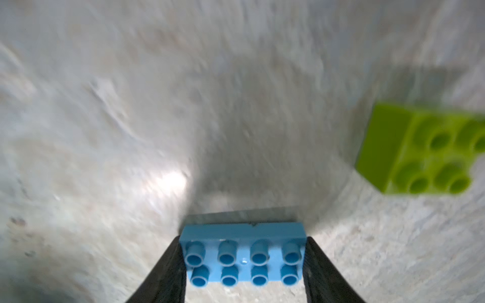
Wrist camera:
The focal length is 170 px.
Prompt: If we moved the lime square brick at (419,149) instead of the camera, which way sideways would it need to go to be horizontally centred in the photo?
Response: Left.

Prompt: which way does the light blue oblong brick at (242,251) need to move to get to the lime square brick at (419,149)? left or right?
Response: Right.

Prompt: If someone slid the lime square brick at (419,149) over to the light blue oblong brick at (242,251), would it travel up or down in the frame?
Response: Down.

